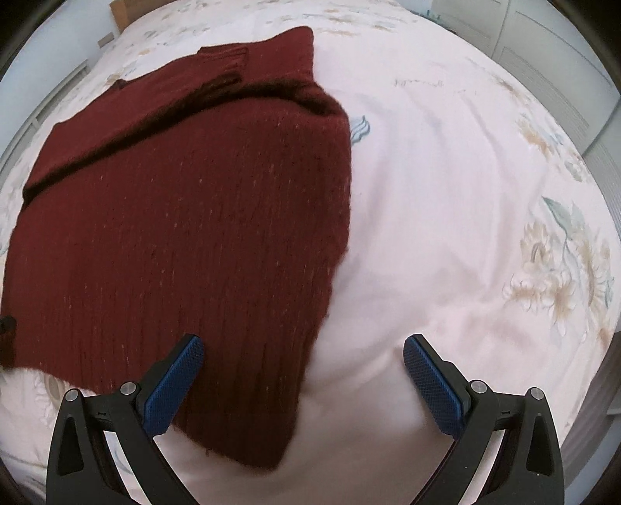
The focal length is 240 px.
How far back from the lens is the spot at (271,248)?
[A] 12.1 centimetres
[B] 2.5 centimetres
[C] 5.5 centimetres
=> A
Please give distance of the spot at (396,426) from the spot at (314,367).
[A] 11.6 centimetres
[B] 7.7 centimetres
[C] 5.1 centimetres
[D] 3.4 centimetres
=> C
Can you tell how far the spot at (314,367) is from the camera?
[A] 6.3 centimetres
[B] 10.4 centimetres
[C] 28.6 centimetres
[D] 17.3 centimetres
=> B
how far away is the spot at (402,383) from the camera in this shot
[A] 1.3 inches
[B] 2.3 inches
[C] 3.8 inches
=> C
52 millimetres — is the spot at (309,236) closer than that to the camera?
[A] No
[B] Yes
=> A
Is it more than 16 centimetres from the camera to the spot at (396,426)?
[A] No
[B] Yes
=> A
